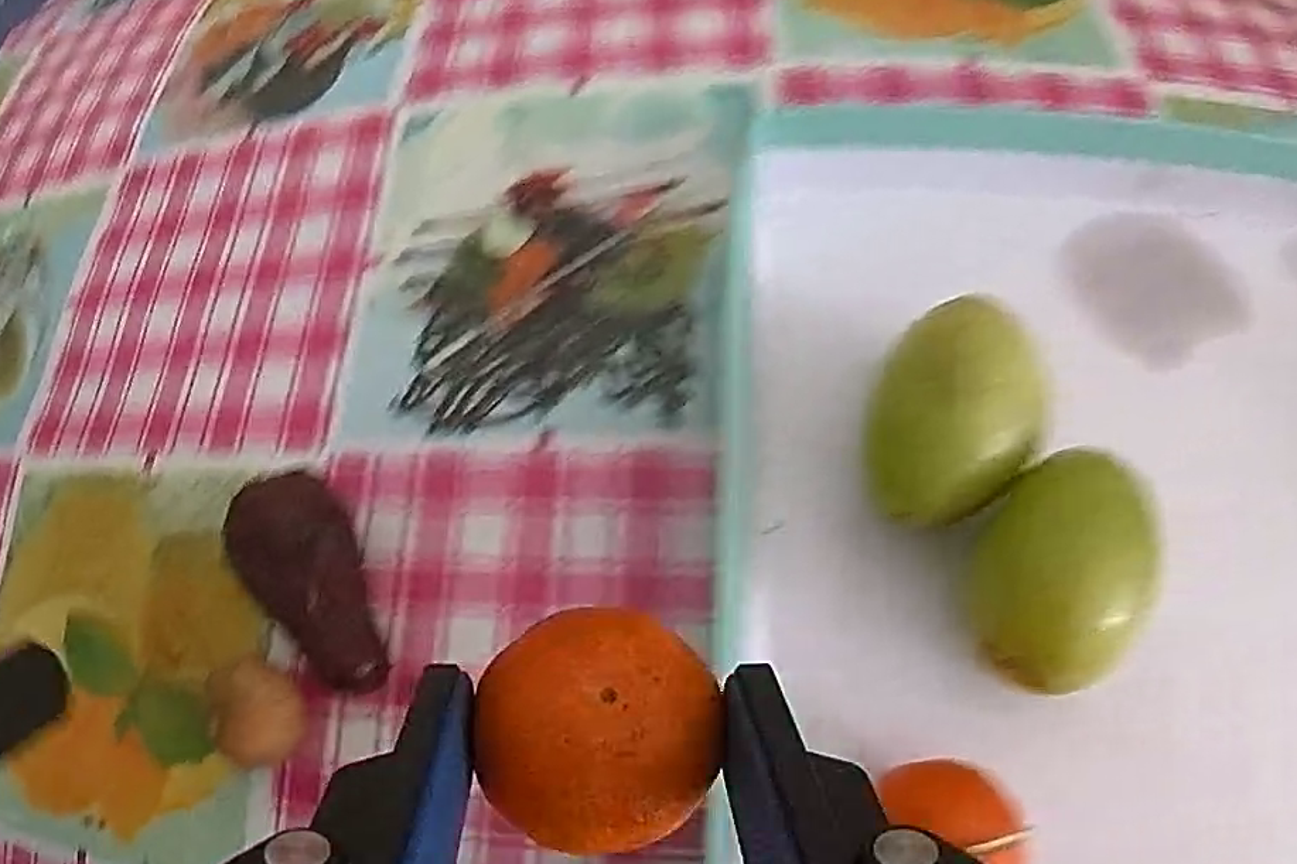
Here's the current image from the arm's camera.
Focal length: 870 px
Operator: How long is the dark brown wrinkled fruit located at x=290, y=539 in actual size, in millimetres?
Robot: Roughly 50 mm.
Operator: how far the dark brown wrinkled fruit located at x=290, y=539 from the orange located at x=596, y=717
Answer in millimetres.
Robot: Roughly 102 mm.
